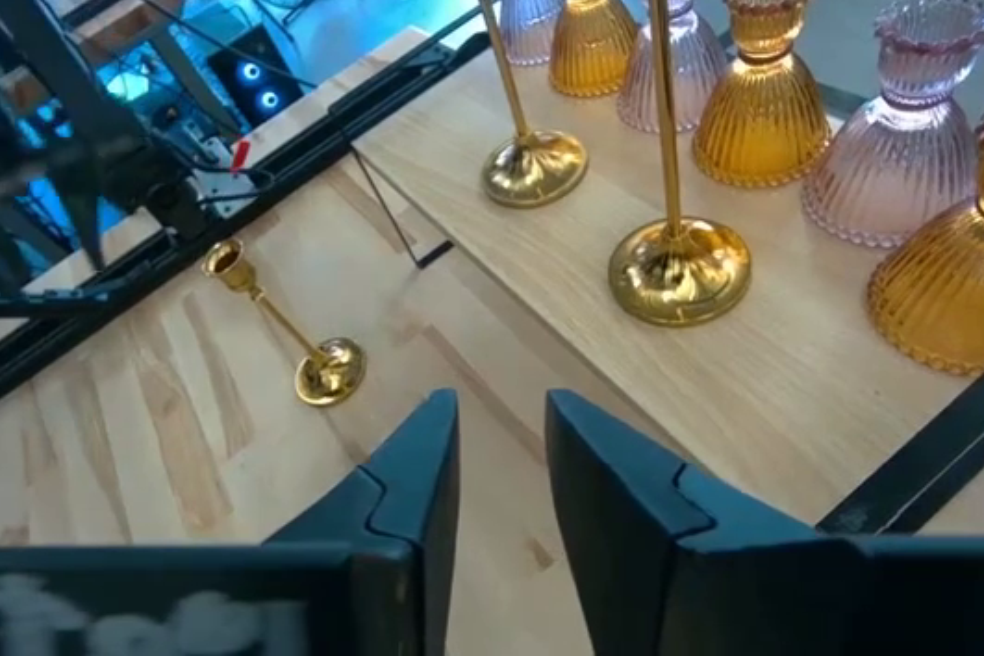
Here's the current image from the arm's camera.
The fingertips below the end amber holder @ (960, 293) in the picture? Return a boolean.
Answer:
True
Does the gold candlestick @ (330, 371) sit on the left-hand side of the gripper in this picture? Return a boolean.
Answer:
True
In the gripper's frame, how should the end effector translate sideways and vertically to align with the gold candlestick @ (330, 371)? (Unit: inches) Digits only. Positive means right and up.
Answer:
[-4.7, -6.6]
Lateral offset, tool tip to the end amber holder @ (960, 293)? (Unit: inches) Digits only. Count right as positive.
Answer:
+6.9
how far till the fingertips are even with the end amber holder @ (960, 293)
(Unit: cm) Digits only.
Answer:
11.3
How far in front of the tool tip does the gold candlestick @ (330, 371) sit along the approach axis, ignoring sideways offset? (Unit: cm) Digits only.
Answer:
37.2
